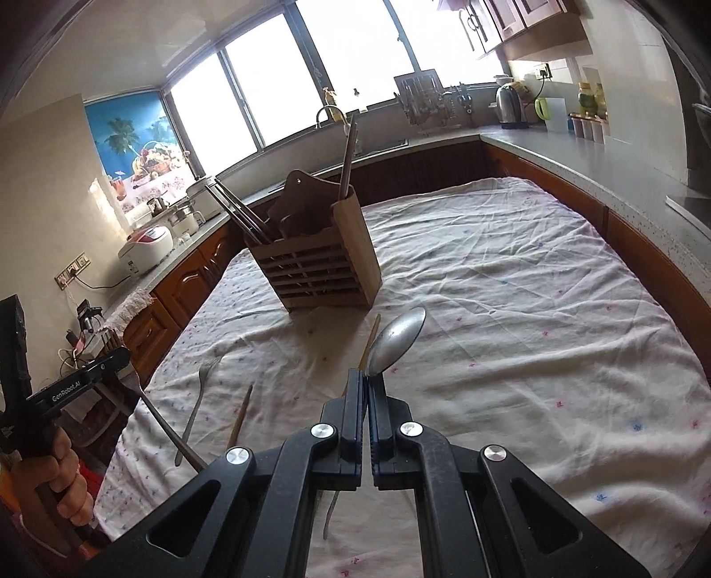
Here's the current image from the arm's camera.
1. Distance from camera to the spot at (269, 273): does it exceed 700 mm?
no
2. When you look at this picture and think about how far things are from the camera, which would you say is nearer, the spot at (212, 451) or the spot at (371, 527)? Answer in a sentence.
The spot at (371, 527) is nearer the lens.
3. how far away is the spot at (288, 218) from the camera in this shot
Answer in millimeters. Tell me briefly.
Around 313 mm.
4. Could you work out the distance between the spot at (371, 527) and the spot at (478, 376) (millimeters)? Answer in a sentence.
That's roughly 153 mm.
5. Distance of the spot at (478, 376) from camera < 380 mm?
yes
6. Ranking the spot at (447, 162) and the spot at (296, 231) by distance from the camera, which comes out farther? Tell me briefly.
The spot at (447, 162).
7. Taking depth into account, what's the distance between the spot at (212, 451) and the spot at (447, 162) (millimeters)? Tell me briefly.
About 1319 mm, straight-line.
